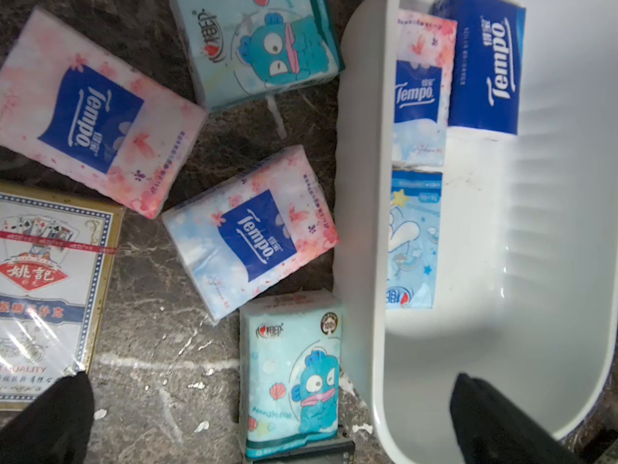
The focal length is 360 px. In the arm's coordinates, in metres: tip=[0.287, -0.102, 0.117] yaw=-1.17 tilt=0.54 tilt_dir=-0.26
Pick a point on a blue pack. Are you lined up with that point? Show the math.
Blue pack: at (487, 62)
Spot straight below the gripper: (224, 302)
Gap right in the picture ≈ 0.147 m
Gap up in the picture ≈ 0.114 m
Picture right, in the arm's axes = (cos(yaw), sin(yaw)) = (cos(-1.17), sin(-1.17)) = (0.390, -0.921)
Picture up, in the arm's axes = (-sin(yaw), cos(yaw)) = (0.921, 0.390)
Move = gap right × picture right + gap up × picture up = 0.147 × (0.390, -0.921) + 0.114 × (0.921, 0.390) = (0.162, -0.091) m
Goal = tip + move = (0.287, -0.102) + (0.162, -0.091) = (0.449, -0.193) m
Distance to move = √(0.162² + (-0.091)²) = 0.186 m
Lined up (within 0.02 m)? 0.186 ≥ 0.02, so no
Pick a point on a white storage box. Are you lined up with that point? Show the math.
White storage box: at (576, 215)
Spot straight below the gripper: (224, 302)
Gap right in the picture ≈ 0.216 m
Gap up in the picture ≈ 0.031 m
Picture right, in the arm's axes = (cos(yaw), sin(yaw)) = (cos(-1.17), sin(-1.17)) = (0.390, -0.921)
Picture up, in the arm's axes = (-sin(yaw), cos(yaw)) = (0.921, 0.390)
Move = gap right × picture right + gap up × picture up = 0.216 × (0.390, -0.921) + 0.031 × (0.921, 0.390) = (0.113, -0.187) m
Goal = tip + move = (0.287, -0.102) + (0.113, -0.187) = (0.400, -0.289) m
Distance to move = √(0.113² + (-0.187)²) = 0.218 m
Lined up (within 0.02 m)? 0.218 ≥ 0.02, so no
